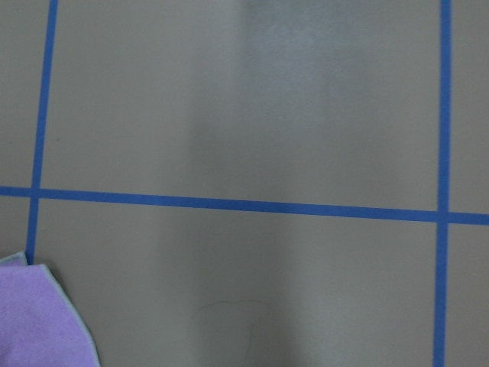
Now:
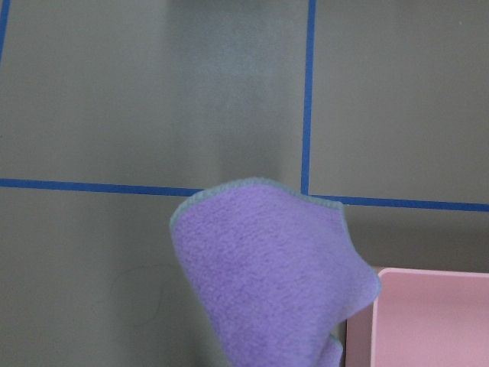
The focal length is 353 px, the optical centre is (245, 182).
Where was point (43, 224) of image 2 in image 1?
[110, 245]
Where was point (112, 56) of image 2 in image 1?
[183, 35]
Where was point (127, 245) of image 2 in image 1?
[207, 273]
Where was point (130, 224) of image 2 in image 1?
[210, 247]
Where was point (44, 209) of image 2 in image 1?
[110, 228]
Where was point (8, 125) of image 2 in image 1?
[68, 127]
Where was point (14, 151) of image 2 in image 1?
[75, 159]
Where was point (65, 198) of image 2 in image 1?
[133, 214]
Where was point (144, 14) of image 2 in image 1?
out of view
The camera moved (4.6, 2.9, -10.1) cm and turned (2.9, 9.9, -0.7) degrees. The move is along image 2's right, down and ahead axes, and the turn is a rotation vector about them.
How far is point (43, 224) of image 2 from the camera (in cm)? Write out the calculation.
Match in image 1: (110, 245)
Lens distortion: small
With the camera's turn undone = (110, 245) rotated by (-2.9, -9.9, 0.7) degrees = (31, 268)
Shift in y = 268 - 224 = 44 px
Pixels from centre = 268 - 182 = 86 px
Depth = (focal length × move down - pixels from centre × move ahead) / shift = (353 × 2.9 - 86 × (-10.1)) / 44 = (1023.7 - (-868.6)) / 44 = 1892.3 / 44 = 43.0 cm
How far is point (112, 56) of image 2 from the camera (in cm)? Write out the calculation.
Match in image 1: (183, 35)
Lens distortion: small
With the camera's turn undone = (183, 35) rotated by (-2.9, -9.9, 0.7) degrees = (121, 48)
Shift in x = 121 - 112 = 9 px, too small to triangulate
Depth by eye ≈ 45.6 cm
